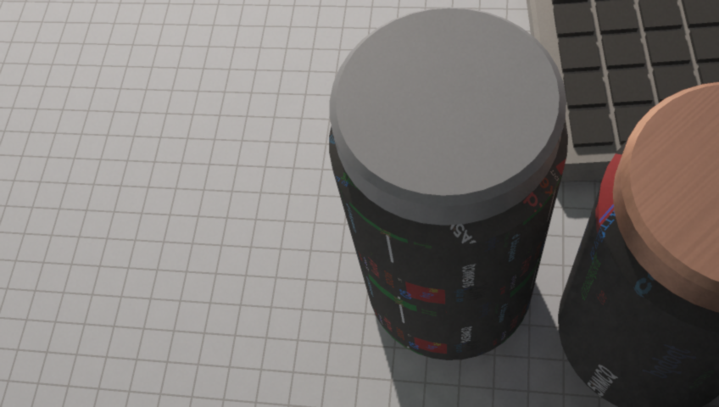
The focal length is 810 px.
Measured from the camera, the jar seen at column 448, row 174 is twenty centimetres away.
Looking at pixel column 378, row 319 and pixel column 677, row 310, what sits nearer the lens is pixel column 677, row 310.
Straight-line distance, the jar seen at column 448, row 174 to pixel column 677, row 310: seven centimetres.
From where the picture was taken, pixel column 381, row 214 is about twenty-one centimetres away.
